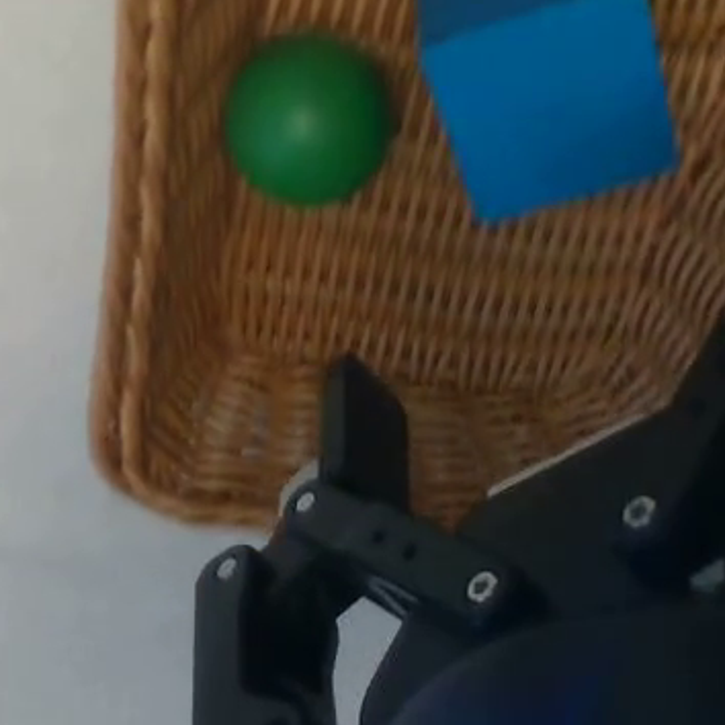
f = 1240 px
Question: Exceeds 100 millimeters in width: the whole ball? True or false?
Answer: False.

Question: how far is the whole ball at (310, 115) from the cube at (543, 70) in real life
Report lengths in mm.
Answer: 61 millimeters.

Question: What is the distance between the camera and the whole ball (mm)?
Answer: 304 millimeters.

